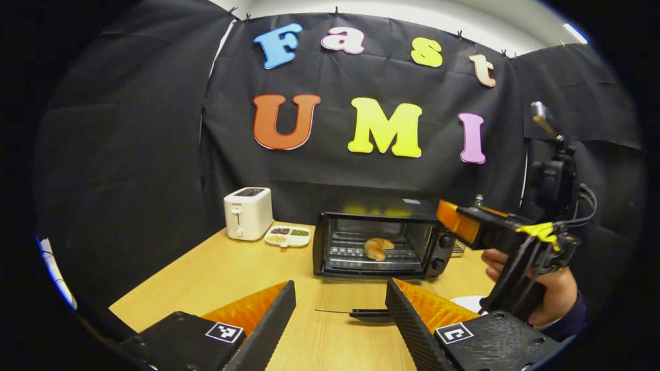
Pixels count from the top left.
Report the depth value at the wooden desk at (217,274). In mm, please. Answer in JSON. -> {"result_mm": 400}
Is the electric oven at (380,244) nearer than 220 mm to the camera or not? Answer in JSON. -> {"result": false}
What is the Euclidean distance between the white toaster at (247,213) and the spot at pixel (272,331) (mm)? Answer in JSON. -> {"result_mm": 531}
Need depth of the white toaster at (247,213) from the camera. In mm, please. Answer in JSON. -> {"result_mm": 571}
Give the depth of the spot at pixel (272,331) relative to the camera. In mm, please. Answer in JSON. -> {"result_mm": 83}
